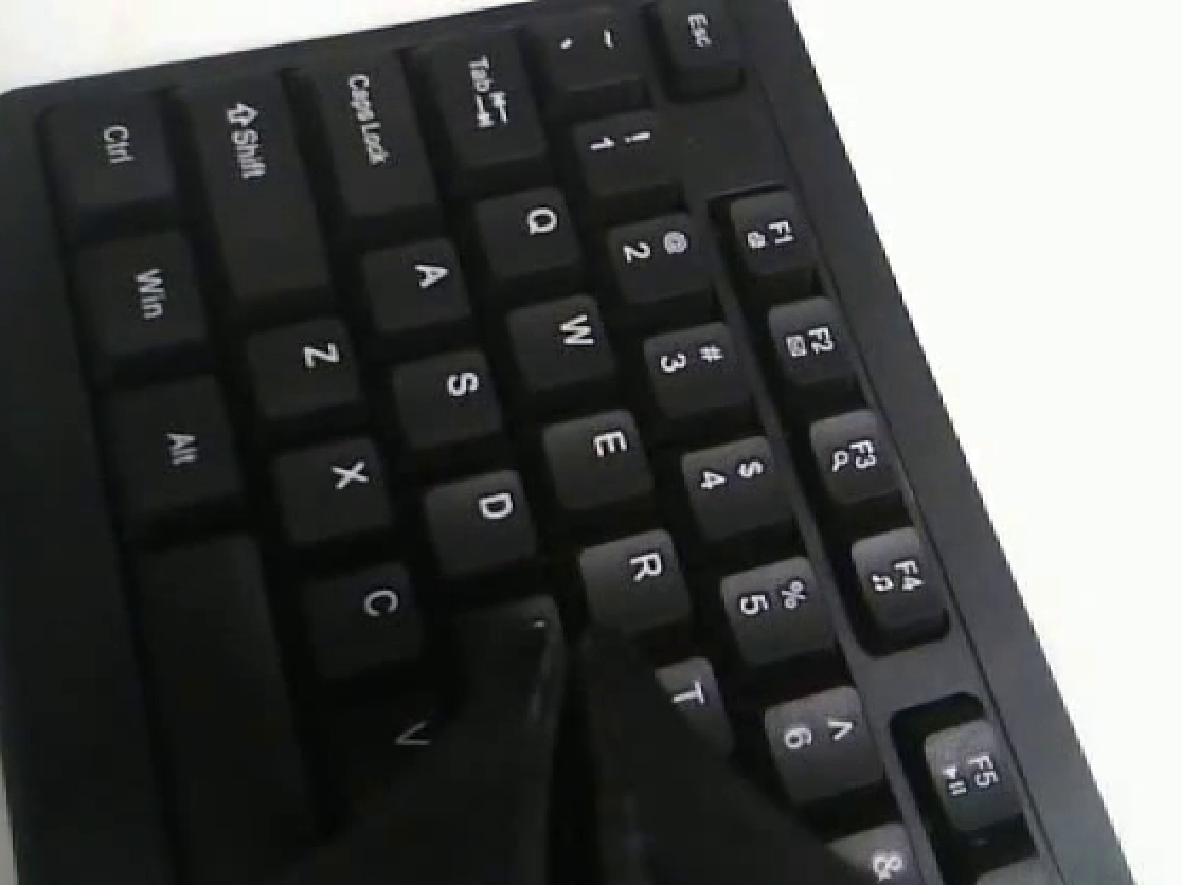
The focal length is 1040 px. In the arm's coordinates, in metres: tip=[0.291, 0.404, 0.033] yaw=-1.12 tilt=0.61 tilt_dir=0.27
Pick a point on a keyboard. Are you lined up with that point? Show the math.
Keyboard: at (380, 344)
Where the gripper would land, going straight down: (537, 753)
Offset right in the image ≈ -0.024 m
Offset up in the image ≈ 0.058 m
Image right, in the arm's axes = (cos(yaw), sin(yaw)) = (cos(-1.12), sin(-1.12)) = (0.436, -0.900)
Image up, in the arm's axes = (-sin(yaw), cos(yaw)) = (0.900, 0.436)
Move = offset right × image right + offset up × image up = -0.024 × (0.436, -0.900) + 0.058 × (0.900, 0.436) = (0.042, 0.047) m
New position = tip + move = (0.291, 0.404) + (0.042, 0.047) = (0.333, 0.451) m
Length of the move = √(0.042² + 0.047²) = 0.063 m
Lined up (within 0.02 m)? 0.063 ≥ 0.02, so no
